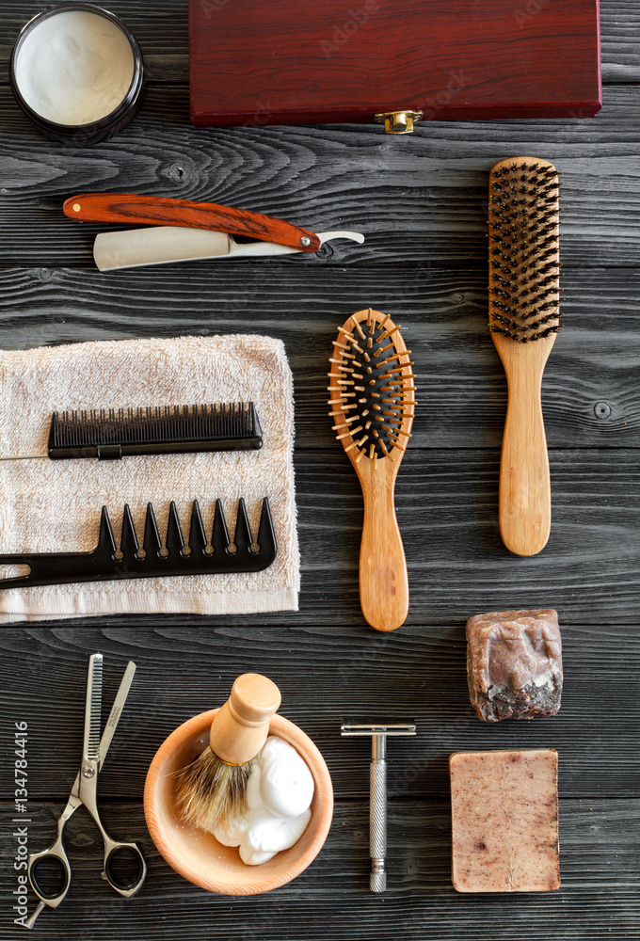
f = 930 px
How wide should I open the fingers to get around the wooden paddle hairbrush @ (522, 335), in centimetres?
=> roughly 3.7 centimetres
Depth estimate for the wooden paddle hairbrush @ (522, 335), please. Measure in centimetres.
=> It's 54.7 centimetres away.
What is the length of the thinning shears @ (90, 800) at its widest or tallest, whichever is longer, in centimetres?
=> Approximately 14.9 centimetres.
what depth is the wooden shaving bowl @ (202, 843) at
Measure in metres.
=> 0.496 metres or so.
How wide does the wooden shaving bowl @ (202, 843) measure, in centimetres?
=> Probably around 9.8 centimetres.
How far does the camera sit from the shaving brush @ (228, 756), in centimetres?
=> The depth is 46.8 centimetres.
